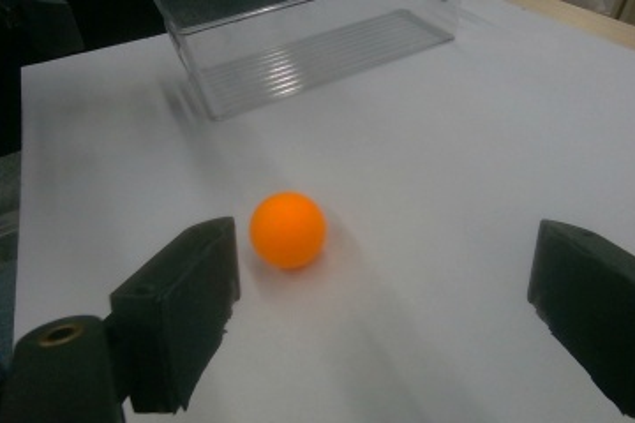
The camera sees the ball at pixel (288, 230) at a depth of 18.8 cm.
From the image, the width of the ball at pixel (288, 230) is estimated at 3.9 cm.
